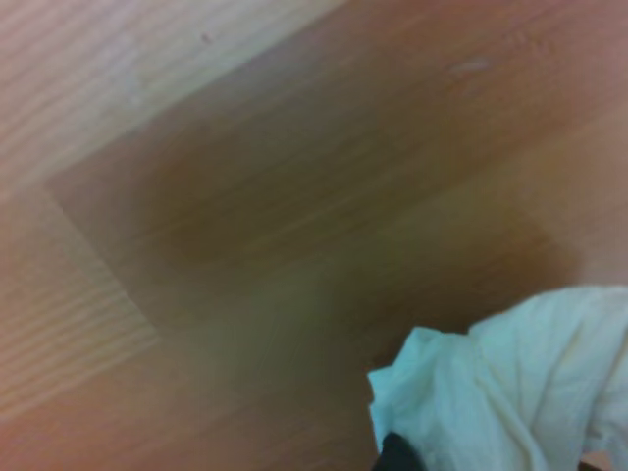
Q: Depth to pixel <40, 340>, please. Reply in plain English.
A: About 0.137 m from the camera.
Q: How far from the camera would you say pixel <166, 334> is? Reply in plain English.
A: About 0.137 m from the camera.
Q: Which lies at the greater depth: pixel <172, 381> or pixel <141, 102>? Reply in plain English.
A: pixel <172, 381>
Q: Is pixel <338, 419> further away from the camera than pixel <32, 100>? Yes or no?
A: yes
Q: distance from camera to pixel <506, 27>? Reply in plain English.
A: Depth: 0.114 m.
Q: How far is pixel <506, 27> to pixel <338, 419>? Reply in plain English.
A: My estimate is 0.098 m.
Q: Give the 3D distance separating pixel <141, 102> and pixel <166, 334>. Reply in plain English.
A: They're about 0.053 m apart.
